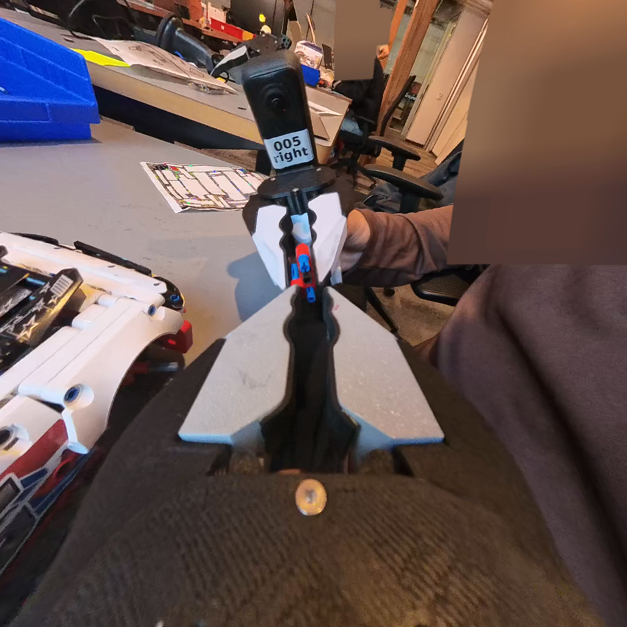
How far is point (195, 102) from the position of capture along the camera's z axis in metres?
0.46

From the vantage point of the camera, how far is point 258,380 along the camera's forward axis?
0.08 metres

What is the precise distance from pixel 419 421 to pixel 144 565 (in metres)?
0.06

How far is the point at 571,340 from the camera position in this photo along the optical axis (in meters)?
0.16

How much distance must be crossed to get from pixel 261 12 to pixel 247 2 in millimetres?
259

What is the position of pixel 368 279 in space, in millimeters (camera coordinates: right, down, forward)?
(78, -49, 376)

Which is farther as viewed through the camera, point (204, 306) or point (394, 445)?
point (204, 306)

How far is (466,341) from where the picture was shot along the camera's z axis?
0.23m

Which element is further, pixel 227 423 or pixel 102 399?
pixel 102 399

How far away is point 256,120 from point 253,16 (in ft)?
21.19

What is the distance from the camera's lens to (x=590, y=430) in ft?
0.44

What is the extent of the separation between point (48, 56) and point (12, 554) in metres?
0.61

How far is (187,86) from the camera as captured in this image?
52.3 cm

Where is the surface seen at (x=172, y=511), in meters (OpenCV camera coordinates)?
(-0.026, 0.036, 0.048)

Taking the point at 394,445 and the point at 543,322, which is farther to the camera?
the point at 543,322

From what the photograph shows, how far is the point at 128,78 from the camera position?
0.44m

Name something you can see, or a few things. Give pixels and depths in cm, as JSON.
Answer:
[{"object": "small red beam", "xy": [302, 262], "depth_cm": 13.7}, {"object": "sticker sheet", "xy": [200, 184], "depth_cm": 40.7}, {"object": "grey table", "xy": [102, 203], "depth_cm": 30.3}, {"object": "blue bin", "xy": [40, 88], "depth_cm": 41.8}, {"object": "open instruction booklet", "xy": [159, 64], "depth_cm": 48.2}, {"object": "white printed label", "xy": [291, 148], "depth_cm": 23.7}]

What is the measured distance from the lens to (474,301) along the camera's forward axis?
10.21 inches
